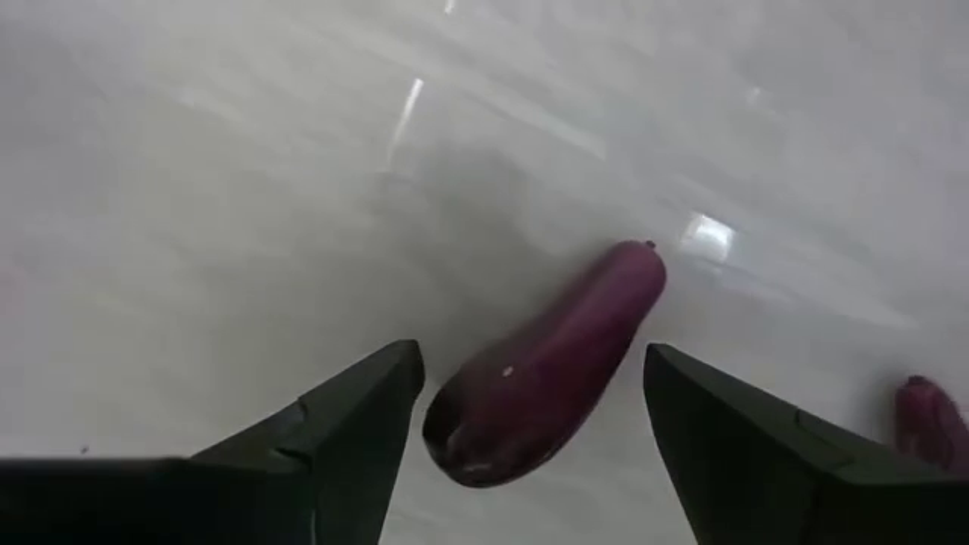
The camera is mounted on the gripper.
[request] How much lateral travel brings the tool tip in line with the small purple eggplant, in cm? Leave out the unit. Positive means right.
[reply] -0.5
